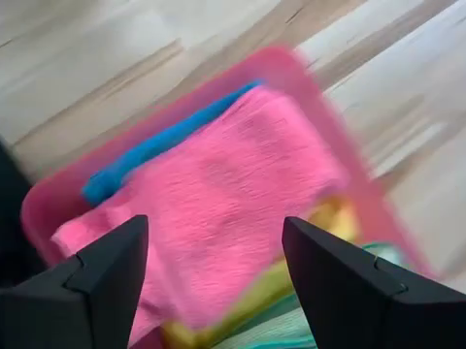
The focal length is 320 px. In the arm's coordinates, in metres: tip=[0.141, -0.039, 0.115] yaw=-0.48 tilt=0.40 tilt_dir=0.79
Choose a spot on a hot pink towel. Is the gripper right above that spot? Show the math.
Hot pink towel: at (240, 194)
Going straight down, the gripper lands at: (196, 215)
Error right in the picture ≈ 0.025 m
Error up in the picture ≈ 0.012 m
Picture right, in the arm's axes = (cos(yaw), sin(yaw)) = (cos(-0.48), sin(-0.48)) = (0.887, -0.462)
Picture up, in the arm's axes = (-sin(yaw), cos(yaw)) = (0.462, 0.887)
Move = error right × picture right + error up × picture up = 0.025 × (0.887, -0.462) + 0.012 × (0.462, 0.887) = (0.028, -0.001) m
New position = tip + move = (0.141, -0.039) + (0.028, -0.001) = (0.169, -0.040) m
Distance to move = √(0.028² + (-0.001)²) = 0.028 m
Lined up (within 0.02 m)? 0.028 ≥ 0.02, so no
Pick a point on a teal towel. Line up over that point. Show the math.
Teal towel: at (162, 145)
Going straight down, the gripper lands at: (196, 215)
Error right in the picture ≈ -0.019 m
Error up in the picture ≈ 0.042 m
Picture right, in the arm's axes = (cos(yaw), sin(yaw)) = (cos(-0.48), sin(-0.48)) = (0.887, -0.462)
Picture up, in the arm's axes = (-sin(yaw), cos(yaw)) = (0.462, 0.887)
Move = error right × picture right + error up × picture up = -0.019 × (0.887, -0.462) + 0.042 × (0.462, 0.887) = (0.003, 0.046) m
New position = tip + move = (0.141, -0.039) + (0.003, 0.046) = (0.144, 0.007) m
Distance to move = √(0.003² + 0.046²) = 0.046 m
Lined up already (within 0.02 m)? 0.046 ≥ 0.02, so no
